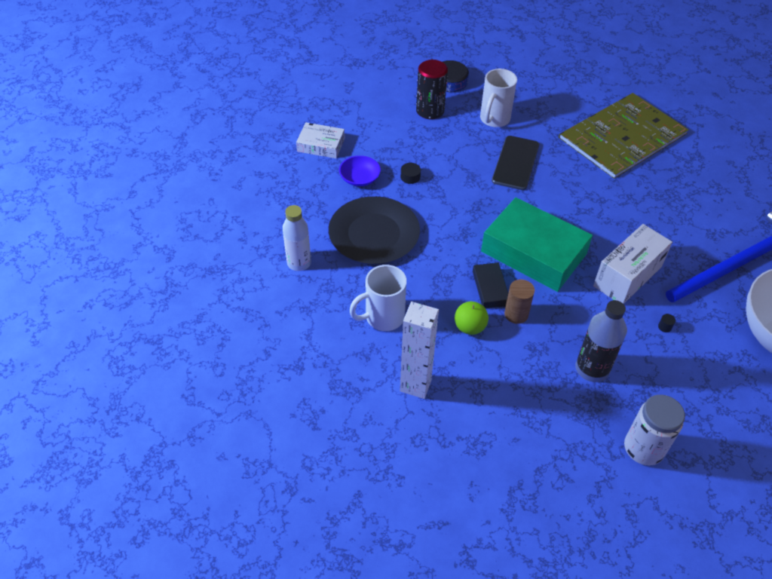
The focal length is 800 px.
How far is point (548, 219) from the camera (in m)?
1.569
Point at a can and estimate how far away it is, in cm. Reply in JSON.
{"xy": [431, 89], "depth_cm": 177.0}
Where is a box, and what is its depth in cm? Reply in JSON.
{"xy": [632, 264], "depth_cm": 147.7}
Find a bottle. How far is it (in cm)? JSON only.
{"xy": [602, 343], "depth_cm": 131.6}
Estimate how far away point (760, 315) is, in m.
1.485
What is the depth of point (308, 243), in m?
1.518
